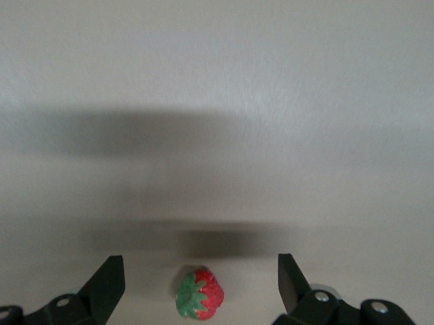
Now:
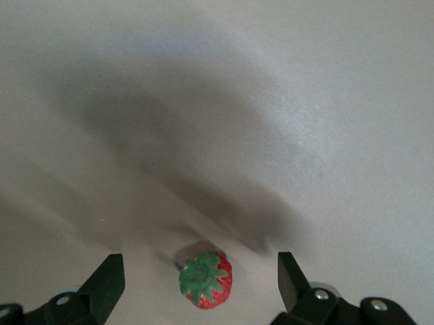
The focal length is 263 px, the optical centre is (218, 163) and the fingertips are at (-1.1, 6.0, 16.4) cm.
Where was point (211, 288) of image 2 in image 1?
[199, 301]
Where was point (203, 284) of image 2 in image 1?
[191, 302]
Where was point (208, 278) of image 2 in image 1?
[192, 295]
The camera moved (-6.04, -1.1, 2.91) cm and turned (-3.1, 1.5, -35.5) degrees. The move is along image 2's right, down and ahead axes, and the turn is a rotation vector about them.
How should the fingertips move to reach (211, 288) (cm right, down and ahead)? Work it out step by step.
Match in image 1: (199, 301)
Lens distortion: small
Without the rotation = (199, 301) rotated by (3.1, -1.5, 35.5) degrees = (122, 247)
Shift in x = 122 - 211 = -89 px
Pixels from centre = 122 - 218 = -96 px
Depth = (focal length × move right - pixels from centre × move ahead) / shift = (263 × (-6.04) - (-96) × 2.91) / (-89) = (-1588.52 - (-279.36)) / (-89) = -1309.16 / (-89) = 14.7 cm
Right of the camera = (x - centre x) × depth / focal length = (211 - 218) × 14.7 / 263 = -0.4 cm
Down from the camera = (y - centre y) × depth / focal length = (288 - 163) × 14.7 / 263 = 7.0 cm
From the fingertips = (right, down, depth) - fingertips = (-0.4, 7.0, 14.7) - (-1.1, 6.0, 16.4) = (0.7, 1.0, -1.7) cm
If I closed now, would that point be between the fingertips? yes
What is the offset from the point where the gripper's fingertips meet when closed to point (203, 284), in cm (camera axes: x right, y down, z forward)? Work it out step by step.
Match in image 1: (191, 302)
Lens distortion: small
Without the rotation = (191, 302) rotated by (3.1, -1.5, 35.5) degrees = (115, 244)
Shift in x = 115 - 203 = -88 px
Pixels from centre = 115 - 218 = -103 px
Depth = (focal length × move right - pixels from centre × move ahead) / shift = (263 × (-6.04) - (-103) × 2.91) / (-88) = (-1588.52 - (-299.73)) / (-88) = -1288.79 / (-88) = 14.6 cm
Right of the camera = (x - centre x) × depth / focal length = (203 - 218) × 14.6 / 263 = -0.8 cm
Down from the camera = (y - centre y) × depth / focal length = (284 - 163) × 14.6 / 263 = 6.7 cm
From the fingertips = (right, down, depth) - fingertips = (-0.8, 6.7, 14.6) - (-1.1, 6.0, 16.4) = (0.3, 0.7, -1.8) cm
If I closed now, would that point be between the fingertips? yes
